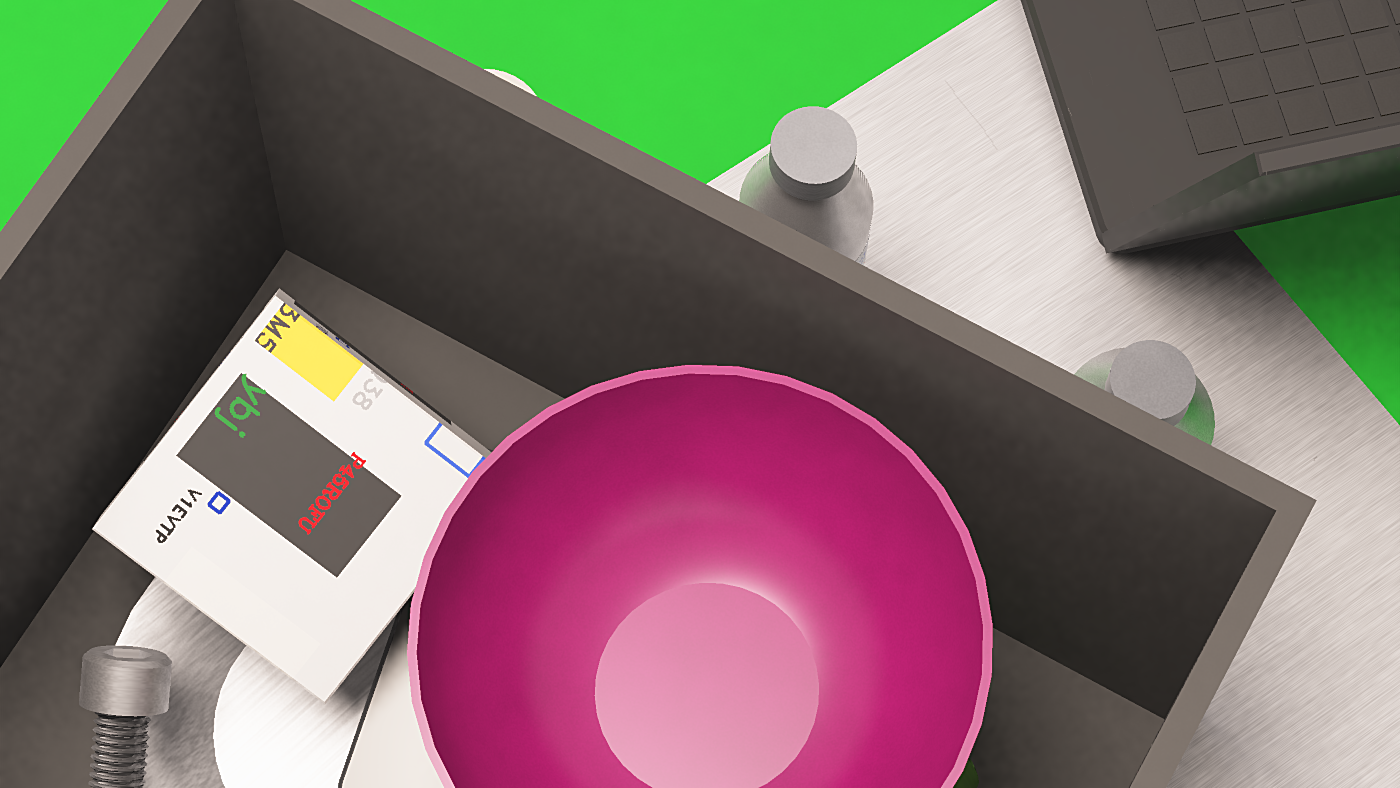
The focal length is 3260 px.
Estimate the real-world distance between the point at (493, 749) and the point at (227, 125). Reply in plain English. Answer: The distance separating the point at (493, 749) and the point at (227, 125) is roughly 248 millimetres.
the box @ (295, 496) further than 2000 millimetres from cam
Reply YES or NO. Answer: NO
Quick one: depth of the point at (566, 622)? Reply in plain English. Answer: The point at (566, 622) has a depth from the camera of 1080 millimetres.
